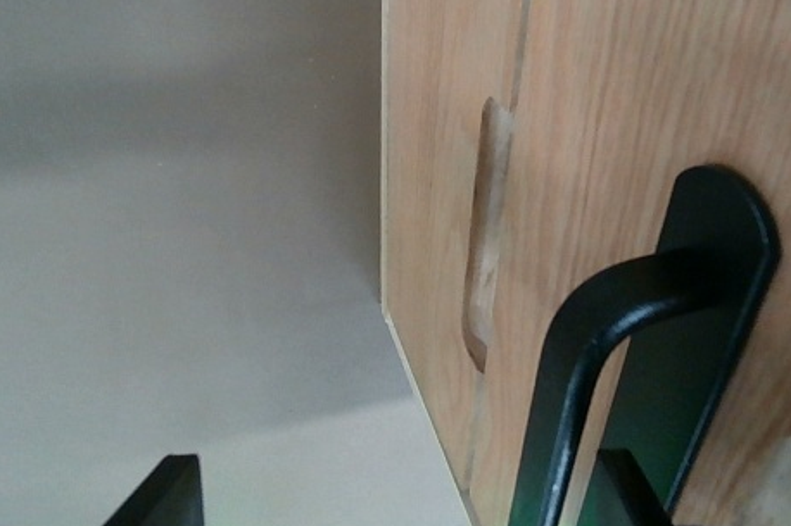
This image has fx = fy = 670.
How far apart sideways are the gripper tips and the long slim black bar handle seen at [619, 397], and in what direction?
Around 5.8 cm right.
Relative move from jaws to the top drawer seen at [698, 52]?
6.3 cm right, 8.9 cm up and 1.6 cm back.
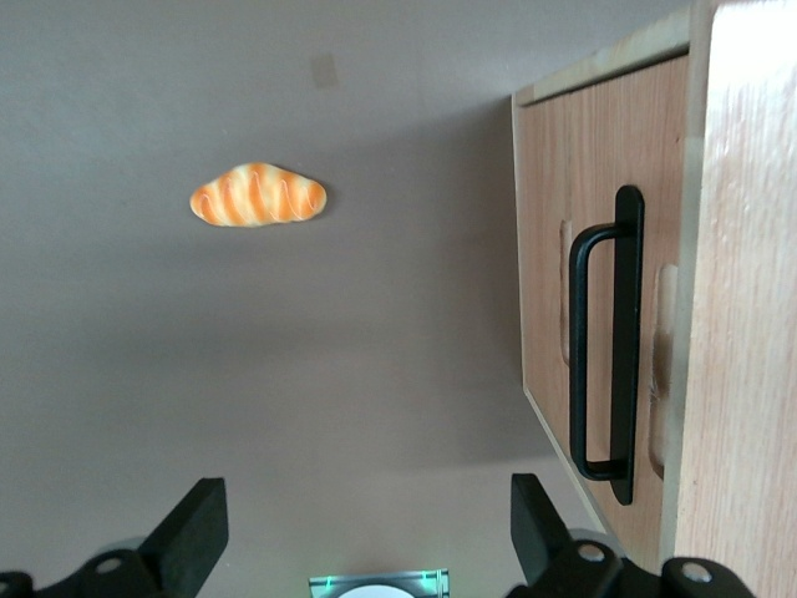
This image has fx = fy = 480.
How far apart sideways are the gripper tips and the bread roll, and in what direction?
Around 13.0 cm left.
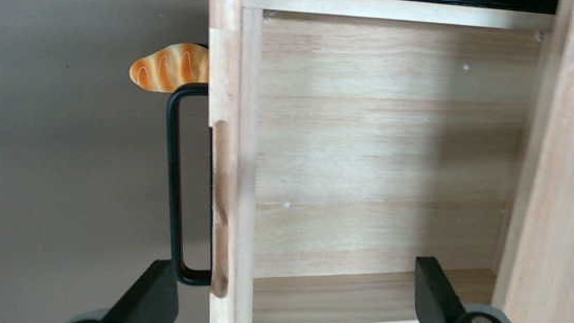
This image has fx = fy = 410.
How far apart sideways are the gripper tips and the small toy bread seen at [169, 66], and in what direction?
Around 17.6 cm left.
